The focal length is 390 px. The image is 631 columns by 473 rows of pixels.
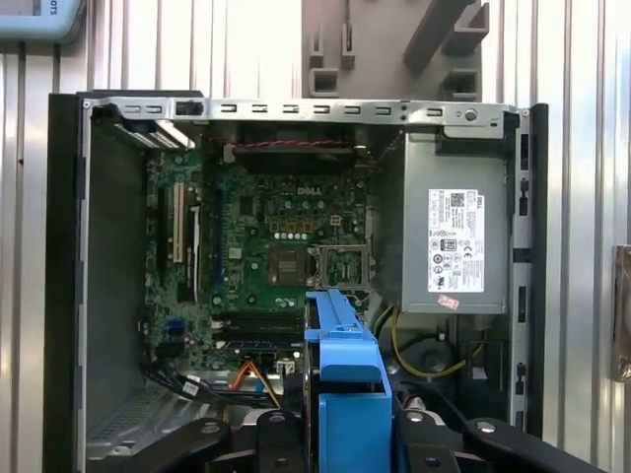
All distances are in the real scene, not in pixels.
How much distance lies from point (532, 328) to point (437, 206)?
11.2 cm

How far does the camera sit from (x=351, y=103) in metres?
0.279

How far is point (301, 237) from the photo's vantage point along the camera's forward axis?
435 millimetres

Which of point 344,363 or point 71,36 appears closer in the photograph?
point 344,363

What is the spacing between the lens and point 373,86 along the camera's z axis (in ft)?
1.464

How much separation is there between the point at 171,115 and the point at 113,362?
0.230 metres

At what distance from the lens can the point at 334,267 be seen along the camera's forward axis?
17.12 inches

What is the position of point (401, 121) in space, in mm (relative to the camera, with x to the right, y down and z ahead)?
(64, -87, 282)

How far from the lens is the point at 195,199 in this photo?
43.0 cm

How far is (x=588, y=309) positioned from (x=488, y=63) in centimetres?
31.2

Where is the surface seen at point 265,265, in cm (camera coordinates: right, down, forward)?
(-5.4, 2.6, 43.5)

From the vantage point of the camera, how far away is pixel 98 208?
31.8 cm

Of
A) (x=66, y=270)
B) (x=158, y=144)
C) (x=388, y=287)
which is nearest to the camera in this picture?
(x=66, y=270)

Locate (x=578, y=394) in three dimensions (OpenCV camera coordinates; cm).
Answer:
(31.1, 18.0, 45.5)

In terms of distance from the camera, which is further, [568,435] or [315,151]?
[568,435]

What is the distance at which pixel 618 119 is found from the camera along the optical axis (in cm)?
45.3

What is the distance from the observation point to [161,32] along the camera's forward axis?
453mm

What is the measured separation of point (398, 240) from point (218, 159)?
0.732ft

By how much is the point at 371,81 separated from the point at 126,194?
0.293m

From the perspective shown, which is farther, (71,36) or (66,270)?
(71,36)

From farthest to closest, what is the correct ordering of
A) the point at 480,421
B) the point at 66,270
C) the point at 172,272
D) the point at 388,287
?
the point at 172,272
the point at 388,287
the point at 66,270
the point at 480,421

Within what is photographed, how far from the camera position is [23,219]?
0.450 m

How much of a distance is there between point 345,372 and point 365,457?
2.4cm
